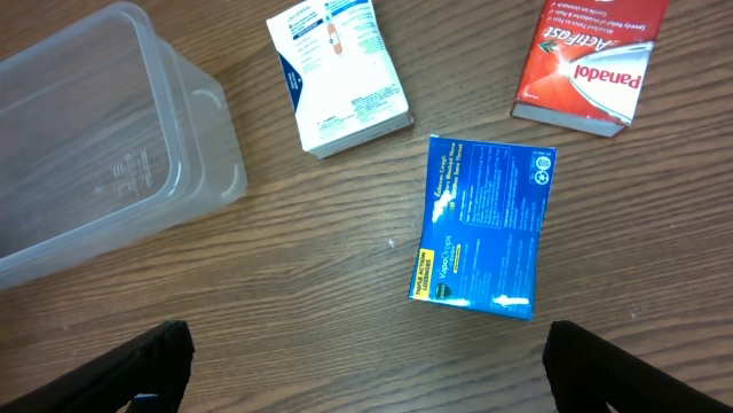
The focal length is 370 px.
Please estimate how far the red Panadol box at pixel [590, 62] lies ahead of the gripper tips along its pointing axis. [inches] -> 7.0 inches
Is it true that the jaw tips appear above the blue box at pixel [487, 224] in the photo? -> no
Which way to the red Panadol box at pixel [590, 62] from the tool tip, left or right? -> right
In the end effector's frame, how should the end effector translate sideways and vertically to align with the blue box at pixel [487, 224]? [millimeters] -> 79 millimeters right and 39 millimeters down
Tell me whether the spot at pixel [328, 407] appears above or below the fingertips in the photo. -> below
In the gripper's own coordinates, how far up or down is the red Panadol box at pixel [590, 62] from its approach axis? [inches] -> 2.2 inches up
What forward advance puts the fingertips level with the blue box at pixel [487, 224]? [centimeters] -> 14.0 centimeters
